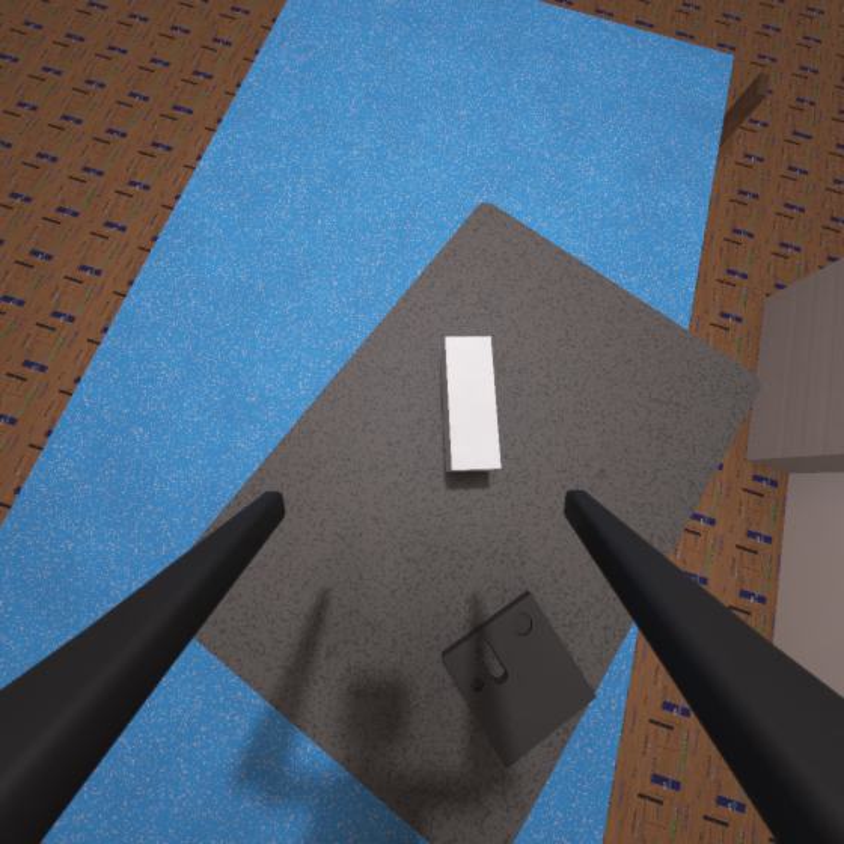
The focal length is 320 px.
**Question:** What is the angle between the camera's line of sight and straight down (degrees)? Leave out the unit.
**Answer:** 11

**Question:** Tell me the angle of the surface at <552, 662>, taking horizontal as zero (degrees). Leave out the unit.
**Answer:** 0

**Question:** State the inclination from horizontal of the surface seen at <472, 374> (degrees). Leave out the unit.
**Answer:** 0

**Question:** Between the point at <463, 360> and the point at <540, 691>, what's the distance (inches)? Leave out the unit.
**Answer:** 12.1

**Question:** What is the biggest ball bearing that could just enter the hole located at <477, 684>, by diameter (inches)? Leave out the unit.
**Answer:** 0.4

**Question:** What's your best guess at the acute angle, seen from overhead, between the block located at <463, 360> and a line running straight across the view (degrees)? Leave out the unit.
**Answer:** 88

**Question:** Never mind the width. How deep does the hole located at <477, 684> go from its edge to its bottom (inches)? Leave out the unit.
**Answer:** 0.2

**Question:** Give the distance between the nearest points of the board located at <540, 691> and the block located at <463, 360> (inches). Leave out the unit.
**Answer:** 4.7

